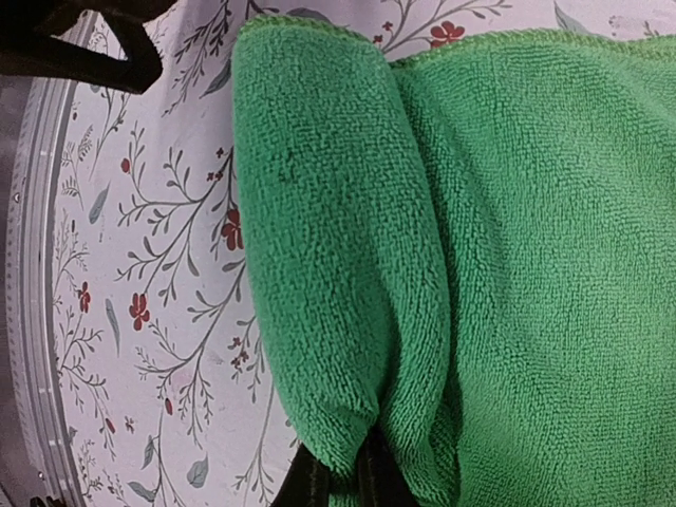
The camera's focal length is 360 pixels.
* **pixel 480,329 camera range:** 3 inches
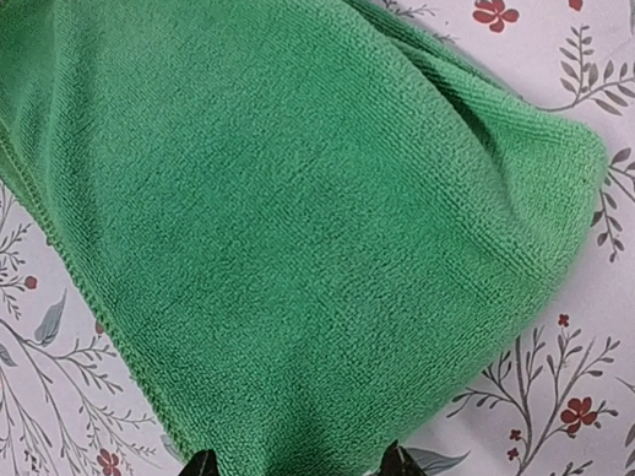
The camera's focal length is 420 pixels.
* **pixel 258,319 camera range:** 5 inches
